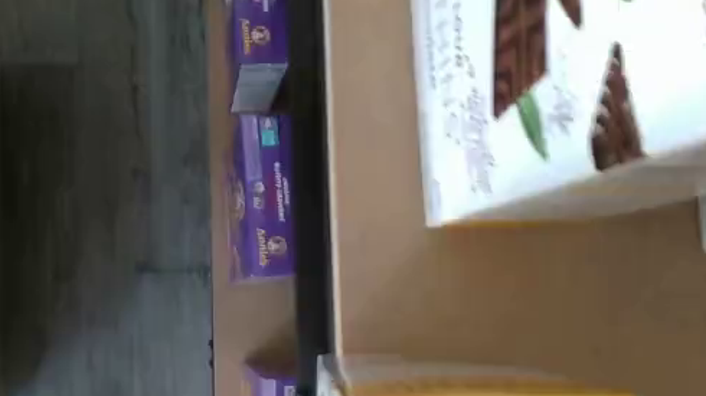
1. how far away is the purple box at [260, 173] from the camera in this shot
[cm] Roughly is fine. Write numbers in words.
seventy-four centimetres
